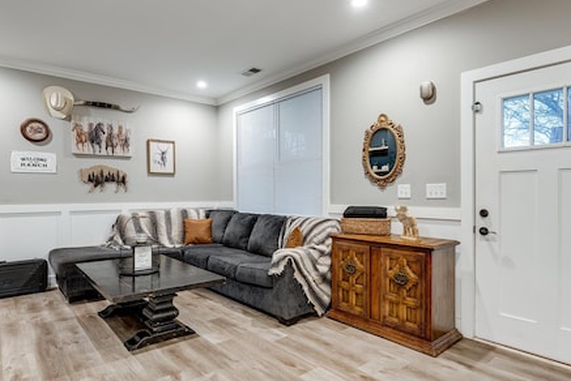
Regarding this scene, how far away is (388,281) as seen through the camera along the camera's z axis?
2.86 meters

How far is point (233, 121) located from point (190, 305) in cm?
300

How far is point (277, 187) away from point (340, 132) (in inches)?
49.4

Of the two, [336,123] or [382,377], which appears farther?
[336,123]

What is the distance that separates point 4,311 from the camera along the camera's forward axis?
3.38 m

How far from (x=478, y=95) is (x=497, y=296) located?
1550 millimetres

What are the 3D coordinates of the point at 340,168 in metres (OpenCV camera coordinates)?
(0.59, -0.23, 3.91)

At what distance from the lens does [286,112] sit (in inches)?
182

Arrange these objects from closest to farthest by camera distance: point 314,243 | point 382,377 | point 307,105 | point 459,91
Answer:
point 382,377
point 459,91
point 314,243
point 307,105

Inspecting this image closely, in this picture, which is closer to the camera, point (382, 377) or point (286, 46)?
point (382, 377)

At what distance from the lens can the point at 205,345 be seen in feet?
8.75

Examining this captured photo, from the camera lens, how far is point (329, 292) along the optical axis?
340 cm

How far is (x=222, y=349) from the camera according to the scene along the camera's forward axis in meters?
2.60

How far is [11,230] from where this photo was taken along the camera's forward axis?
160 inches

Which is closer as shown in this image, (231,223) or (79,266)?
(79,266)

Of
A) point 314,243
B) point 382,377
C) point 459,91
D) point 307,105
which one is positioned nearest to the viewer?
point 382,377

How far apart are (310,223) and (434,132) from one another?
150cm

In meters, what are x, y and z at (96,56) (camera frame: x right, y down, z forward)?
(-2.16, -1.52, 4.04)

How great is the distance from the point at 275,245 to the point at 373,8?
257 cm

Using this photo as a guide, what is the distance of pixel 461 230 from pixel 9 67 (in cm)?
511

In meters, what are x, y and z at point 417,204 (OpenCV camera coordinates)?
(1.16, 0.13, 3.20)

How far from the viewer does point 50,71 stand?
4345mm

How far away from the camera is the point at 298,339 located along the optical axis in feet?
9.19
